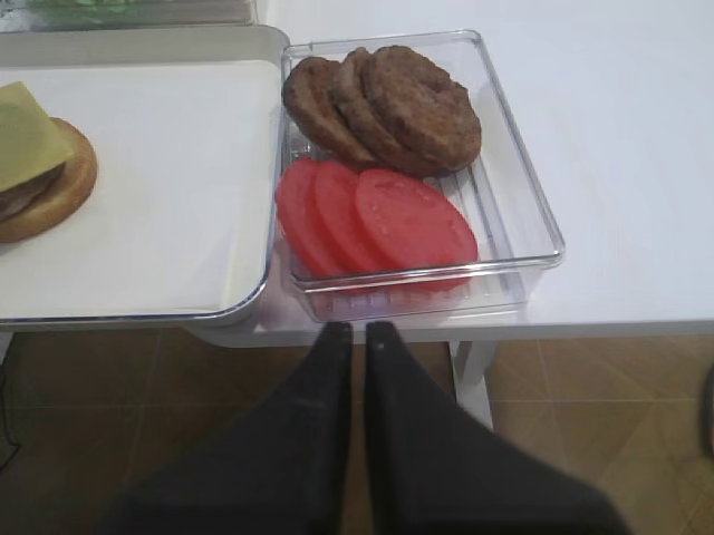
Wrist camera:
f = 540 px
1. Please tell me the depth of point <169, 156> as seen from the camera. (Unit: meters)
approximately 0.381m
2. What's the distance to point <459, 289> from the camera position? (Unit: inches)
approximately 11.6in
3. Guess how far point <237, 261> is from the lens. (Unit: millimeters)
approximately 326mm
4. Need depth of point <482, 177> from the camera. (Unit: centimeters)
approximately 36.0cm
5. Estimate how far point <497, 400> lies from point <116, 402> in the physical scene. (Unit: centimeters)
approximately 74.4cm
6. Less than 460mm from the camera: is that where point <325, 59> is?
yes
